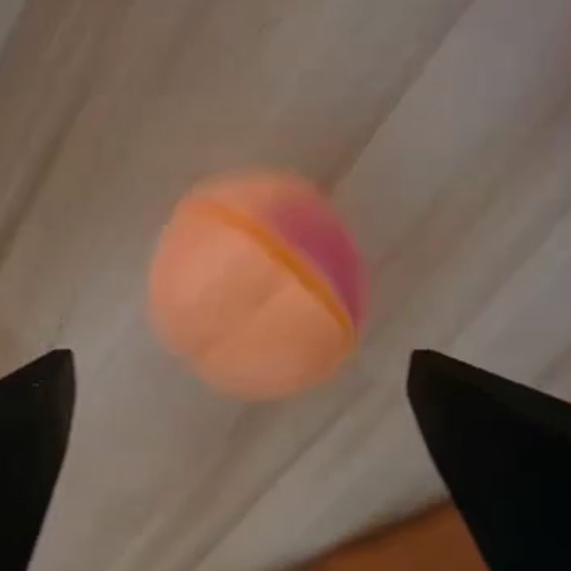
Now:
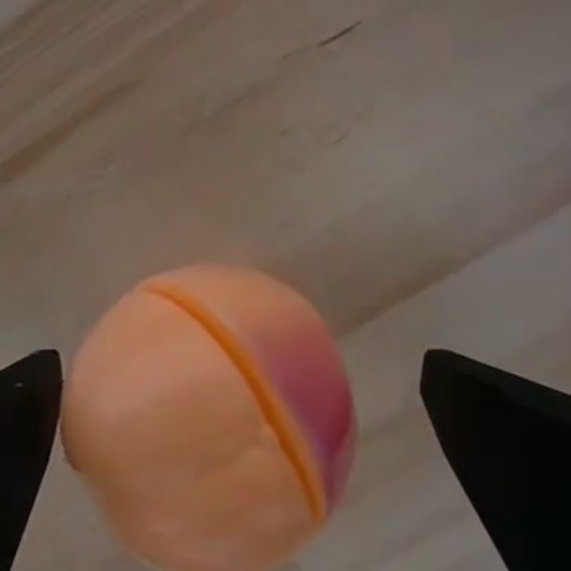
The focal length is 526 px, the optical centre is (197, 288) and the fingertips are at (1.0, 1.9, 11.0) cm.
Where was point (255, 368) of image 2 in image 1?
[269, 233]
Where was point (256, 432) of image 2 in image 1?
[281, 279]
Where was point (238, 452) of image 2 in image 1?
[273, 296]
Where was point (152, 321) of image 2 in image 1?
[194, 230]
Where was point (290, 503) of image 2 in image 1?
[321, 321]
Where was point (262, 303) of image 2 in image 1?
[259, 190]
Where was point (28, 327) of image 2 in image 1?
[103, 275]
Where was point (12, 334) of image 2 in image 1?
[95, 286]
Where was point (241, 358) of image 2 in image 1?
[258, 230]
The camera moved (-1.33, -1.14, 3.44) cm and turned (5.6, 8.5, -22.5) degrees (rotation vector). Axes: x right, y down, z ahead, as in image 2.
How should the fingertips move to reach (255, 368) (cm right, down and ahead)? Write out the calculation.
Same point in image 1: (269, 233)
Lens distortion: small
With the camera's turn undone = (269, 233) rotated by (-5.6, -8.5, 22.5) degrees = (198, 300)
Parallax in y = 300 - 368 = -68 px
Pixels from centre = 300 - 288 = 12 px
Depth = (focal length * move down - pixels from centre * move ahead) / parallax = (526 * (-1.14) - 12 * 3.44) / (-68) = (-599.64 - 41.28) / (-68) = -640.92 / (-68) = 9.4 cm
Right of the camera = (x - centre x) * depth / focal length = (255 - 197) * 9.4 / 526 = 1.0 cm
Down from the camera = (y - centre y) * depth / focal length = (368 - 288) * 9.4 / 526 = 1.4 cm
From the fingertips = (right, down, depth) - fingertips = (1.0, 1.4, 9.4) - (1.0, 1.9, 11.0) = (0.0, -0.5, -1.6) cm
Between the fingers? yes
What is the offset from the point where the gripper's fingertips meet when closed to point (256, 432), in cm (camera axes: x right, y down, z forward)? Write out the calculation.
Same point in image 1: (281, 279)
Lens distortion: small
With the camera's turn undone = (281, 279) rotated by (-5.6, -8.5, 22.5) degrees = (192, 347)
Parallax in y = 347 - 432 = -85 px
Pixels from centre = 347 - 288 = 59 px
Depth = (focal length * move down - pixels from centre * move ahead) / parallax = (526 * (-1.14) - 59 * 3.44) / (-85) = (-599.64 - 202.96) / (-85) = -802.6 / (-85) = 9.4 cm
Right of the camera = (x - centre x) * depth / focal length = (256 - 197) * 9.4 / 526 = 1.1 cm
Down from the camera = (y - centre y) * depth / focal length = (432 - 288) * 9.4 / 526 = 2.6 cm
From the fingertips = (right, down, depth) - fingertips = (1.1, 2.6, 9.4) - (1.0, 1.9, 11.0) = (0.1, 0.7, -1.6) cm
Between the fingers? yes
